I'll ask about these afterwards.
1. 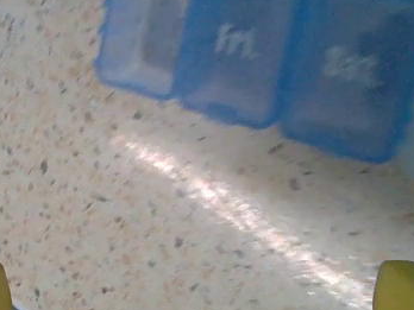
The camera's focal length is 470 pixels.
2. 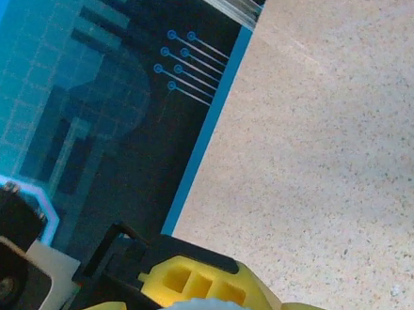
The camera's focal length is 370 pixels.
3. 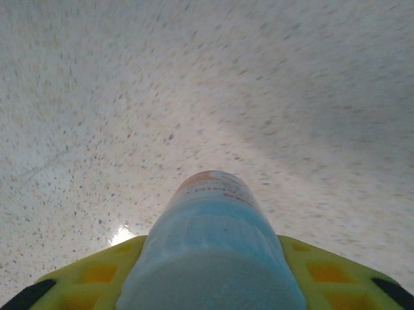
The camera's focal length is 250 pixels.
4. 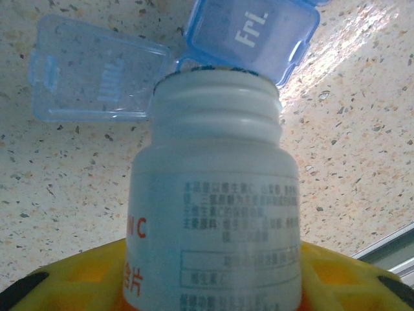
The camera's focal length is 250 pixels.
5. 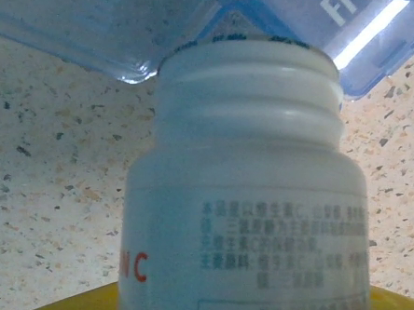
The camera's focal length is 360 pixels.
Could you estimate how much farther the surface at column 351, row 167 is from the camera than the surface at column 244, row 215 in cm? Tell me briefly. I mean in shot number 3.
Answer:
13.1 cm farther.
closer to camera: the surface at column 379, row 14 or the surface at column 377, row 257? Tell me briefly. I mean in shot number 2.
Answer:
The surface at column 377, row 257 is nearer.
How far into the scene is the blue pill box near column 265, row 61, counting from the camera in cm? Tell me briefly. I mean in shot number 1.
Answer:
It's roughly 11.8 cm from the lens.
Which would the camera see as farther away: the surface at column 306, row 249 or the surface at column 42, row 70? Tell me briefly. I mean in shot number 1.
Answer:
The surface at column 42, row 70 is further away.
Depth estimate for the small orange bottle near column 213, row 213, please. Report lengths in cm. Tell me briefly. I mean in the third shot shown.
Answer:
That's 6.6 cm.
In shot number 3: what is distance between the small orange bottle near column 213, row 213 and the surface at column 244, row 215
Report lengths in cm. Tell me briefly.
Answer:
Just about 0.9 cm.
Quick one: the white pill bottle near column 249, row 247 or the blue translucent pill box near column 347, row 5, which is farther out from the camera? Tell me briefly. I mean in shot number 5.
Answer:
The blue translucent pill box is deeper.
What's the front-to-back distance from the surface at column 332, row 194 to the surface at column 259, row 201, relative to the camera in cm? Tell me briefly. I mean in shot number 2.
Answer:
10.8 cm.
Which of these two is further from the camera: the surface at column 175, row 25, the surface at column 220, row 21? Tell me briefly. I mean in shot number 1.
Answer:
That's the surface at column 175, row 25.
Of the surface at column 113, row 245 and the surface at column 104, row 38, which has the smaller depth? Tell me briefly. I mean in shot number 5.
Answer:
That's the surface at column 104, row 38.
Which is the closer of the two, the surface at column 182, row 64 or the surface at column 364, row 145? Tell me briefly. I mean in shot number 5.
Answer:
The surface at column 182, row 64 is closest.
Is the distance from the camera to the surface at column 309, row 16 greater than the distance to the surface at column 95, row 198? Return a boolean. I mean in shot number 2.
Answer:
False
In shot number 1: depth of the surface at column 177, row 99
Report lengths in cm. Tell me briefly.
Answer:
12.8 cm.
